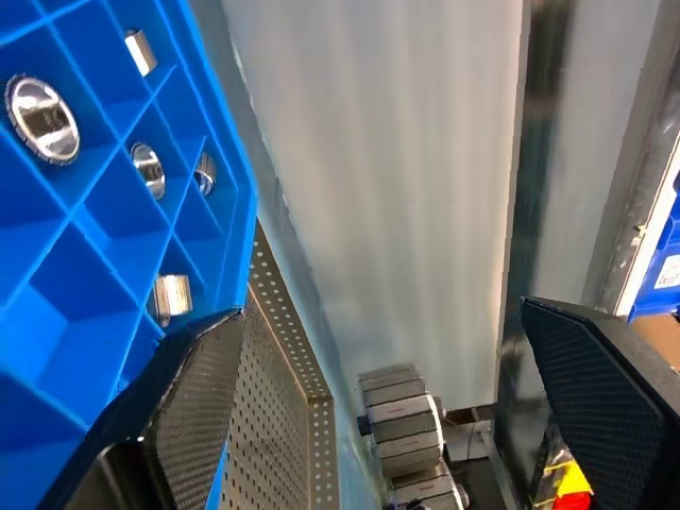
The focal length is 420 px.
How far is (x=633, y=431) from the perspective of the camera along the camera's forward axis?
6.6cm

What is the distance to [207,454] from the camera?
0.080 m

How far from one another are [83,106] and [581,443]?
0.686 feet

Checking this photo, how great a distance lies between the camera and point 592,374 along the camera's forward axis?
78mm

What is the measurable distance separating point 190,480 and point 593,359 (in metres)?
0.076

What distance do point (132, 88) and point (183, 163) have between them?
5.3 centimetres

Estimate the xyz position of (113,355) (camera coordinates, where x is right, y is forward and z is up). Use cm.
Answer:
(-9.2, 16.9, -3.9)

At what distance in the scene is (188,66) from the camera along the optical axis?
0.886 feet

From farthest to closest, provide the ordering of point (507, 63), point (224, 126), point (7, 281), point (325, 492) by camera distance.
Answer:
point (325, 492), point (507, 63), point (224, 126), point (7, 281)

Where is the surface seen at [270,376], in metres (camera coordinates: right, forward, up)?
(-0.110, 0.656, -0.186)

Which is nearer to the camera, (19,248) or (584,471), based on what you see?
(584,471)

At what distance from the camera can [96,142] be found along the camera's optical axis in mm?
184

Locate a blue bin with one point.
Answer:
(667, 279)

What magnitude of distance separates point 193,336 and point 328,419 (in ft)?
2.524

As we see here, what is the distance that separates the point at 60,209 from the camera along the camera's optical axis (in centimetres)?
14.6

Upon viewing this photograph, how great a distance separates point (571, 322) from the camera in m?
0.085

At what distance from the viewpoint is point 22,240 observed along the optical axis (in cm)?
13.9

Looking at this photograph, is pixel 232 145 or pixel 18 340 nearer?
pixel 18 340
